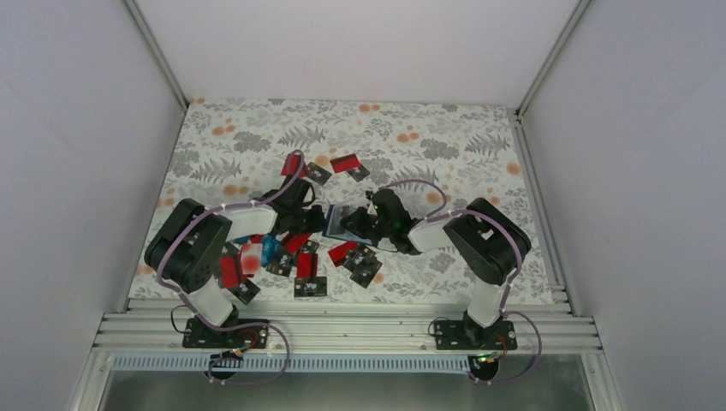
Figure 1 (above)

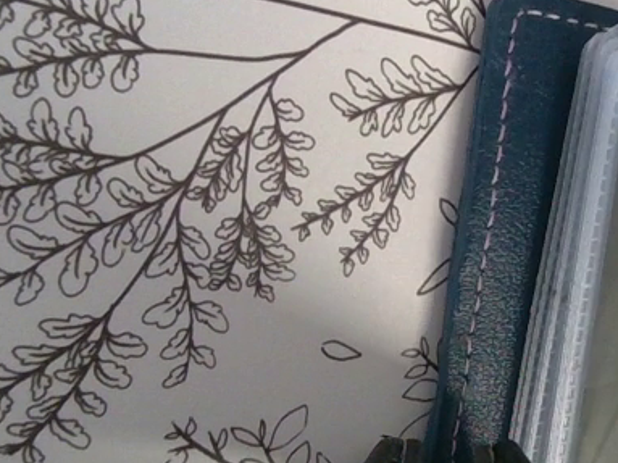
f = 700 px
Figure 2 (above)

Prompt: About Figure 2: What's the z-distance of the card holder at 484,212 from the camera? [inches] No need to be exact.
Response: 4 in

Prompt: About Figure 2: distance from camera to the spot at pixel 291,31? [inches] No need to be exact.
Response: 3 in

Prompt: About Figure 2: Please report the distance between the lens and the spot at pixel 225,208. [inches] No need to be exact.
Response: 3 in

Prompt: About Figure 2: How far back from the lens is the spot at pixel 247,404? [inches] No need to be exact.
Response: 4 in

